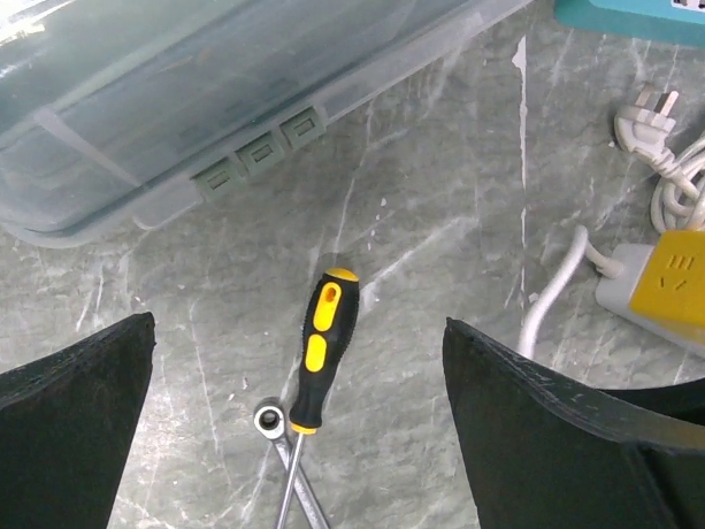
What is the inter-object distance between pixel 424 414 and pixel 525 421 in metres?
0.262

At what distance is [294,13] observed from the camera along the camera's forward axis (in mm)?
129

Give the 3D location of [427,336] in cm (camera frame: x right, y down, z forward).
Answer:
(5.0, 4.8, 33.9)

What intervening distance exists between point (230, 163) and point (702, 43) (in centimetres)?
36.6

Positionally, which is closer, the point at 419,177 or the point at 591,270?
the point at 419,177

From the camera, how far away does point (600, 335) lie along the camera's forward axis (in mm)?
373

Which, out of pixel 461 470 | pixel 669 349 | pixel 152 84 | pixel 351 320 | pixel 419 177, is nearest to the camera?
pixel 152 84

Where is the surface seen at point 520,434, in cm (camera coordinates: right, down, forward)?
(3.1, 3.2, 9.4)

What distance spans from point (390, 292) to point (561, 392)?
23.8 cm

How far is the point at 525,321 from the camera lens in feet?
1.167

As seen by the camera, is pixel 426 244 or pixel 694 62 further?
pixel 694 62

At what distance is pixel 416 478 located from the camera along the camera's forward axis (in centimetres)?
34.5

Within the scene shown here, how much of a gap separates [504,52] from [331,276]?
19.1 centimetres

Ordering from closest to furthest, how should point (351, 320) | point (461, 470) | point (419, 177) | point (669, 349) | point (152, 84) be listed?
1. point (152, 84)
2. point (351, 320)
3. point (419, 177)
4. point (461, 470)
5. point (669, 349)

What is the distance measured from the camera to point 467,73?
13.07 inches

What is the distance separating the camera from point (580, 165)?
14.11 inches

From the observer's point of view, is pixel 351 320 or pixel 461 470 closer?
pixel 351 320

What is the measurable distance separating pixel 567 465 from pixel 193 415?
0.885ft

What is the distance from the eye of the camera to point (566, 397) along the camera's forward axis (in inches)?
3.51

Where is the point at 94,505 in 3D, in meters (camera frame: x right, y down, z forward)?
(-0.058, 0.054, 0.106)

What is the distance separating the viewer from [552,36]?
0.345 metres

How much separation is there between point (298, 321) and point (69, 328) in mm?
137

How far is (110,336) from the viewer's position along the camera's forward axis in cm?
11.7
